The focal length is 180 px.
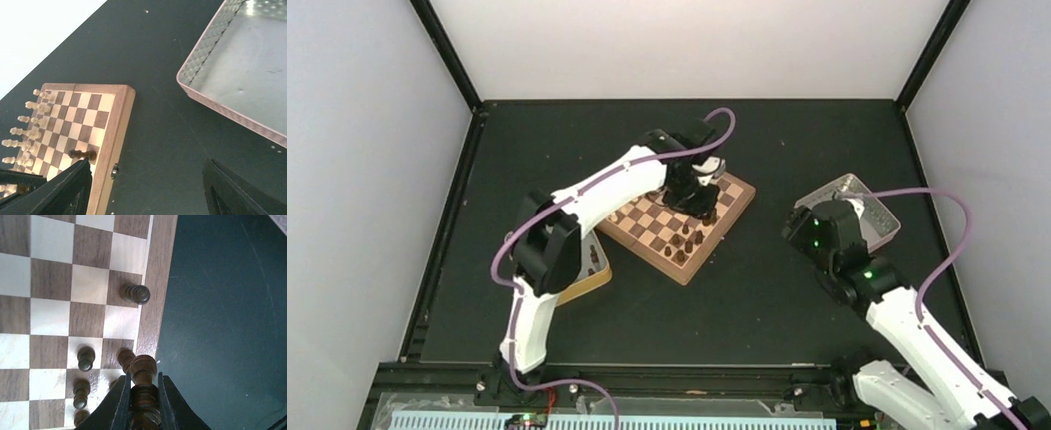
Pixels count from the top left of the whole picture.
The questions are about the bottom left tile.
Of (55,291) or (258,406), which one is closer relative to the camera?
(55,291)

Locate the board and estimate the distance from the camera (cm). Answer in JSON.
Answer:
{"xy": [155, 282], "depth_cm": 16.4}

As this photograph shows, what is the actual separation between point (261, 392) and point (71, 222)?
33.7 centimetres

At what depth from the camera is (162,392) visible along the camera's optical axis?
0.071m

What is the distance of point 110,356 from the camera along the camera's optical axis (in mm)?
168

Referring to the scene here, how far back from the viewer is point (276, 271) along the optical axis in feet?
0.758

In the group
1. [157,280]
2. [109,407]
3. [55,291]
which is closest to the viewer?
[109,407]

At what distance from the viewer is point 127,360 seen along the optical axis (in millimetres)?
161

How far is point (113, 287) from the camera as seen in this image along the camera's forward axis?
0.509ft

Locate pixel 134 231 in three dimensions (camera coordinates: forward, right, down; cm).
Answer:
(15.0, -0.8, -7.9)

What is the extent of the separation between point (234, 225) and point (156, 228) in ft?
0.353

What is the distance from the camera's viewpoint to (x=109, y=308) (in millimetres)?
158

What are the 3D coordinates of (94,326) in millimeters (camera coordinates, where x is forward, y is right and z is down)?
(157, -45, 2)

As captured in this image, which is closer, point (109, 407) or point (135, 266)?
point (109, 407)

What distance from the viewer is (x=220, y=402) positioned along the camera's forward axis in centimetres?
25.5

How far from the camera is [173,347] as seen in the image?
213mm

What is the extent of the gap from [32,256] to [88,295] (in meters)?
0.050

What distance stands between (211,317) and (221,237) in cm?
9.4
